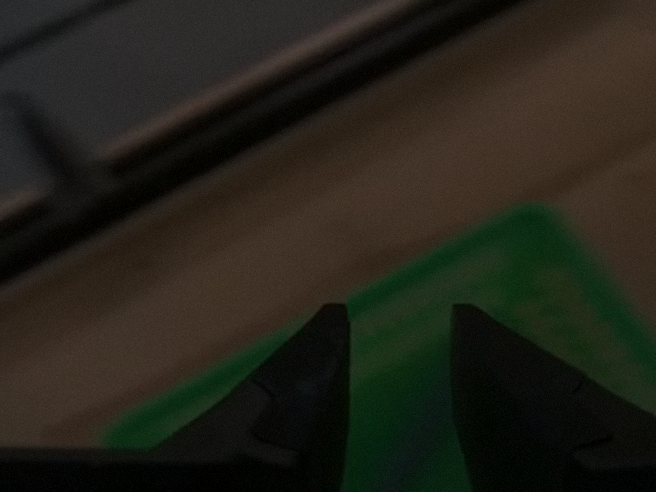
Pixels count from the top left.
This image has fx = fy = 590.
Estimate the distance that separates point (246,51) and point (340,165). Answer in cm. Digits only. 135.8
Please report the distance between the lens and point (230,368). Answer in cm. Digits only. 17.7
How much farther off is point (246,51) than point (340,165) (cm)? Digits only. 125.8
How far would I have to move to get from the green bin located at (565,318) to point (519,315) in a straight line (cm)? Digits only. 2.2
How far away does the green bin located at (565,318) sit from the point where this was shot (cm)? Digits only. 18.5
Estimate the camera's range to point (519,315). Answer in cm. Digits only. 20.6
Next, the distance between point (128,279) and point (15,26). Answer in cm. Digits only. 178.7
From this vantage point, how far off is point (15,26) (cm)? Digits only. 171.3
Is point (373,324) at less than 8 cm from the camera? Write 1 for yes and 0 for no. 0
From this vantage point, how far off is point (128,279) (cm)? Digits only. 25.9
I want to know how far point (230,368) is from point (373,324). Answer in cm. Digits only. 4.7
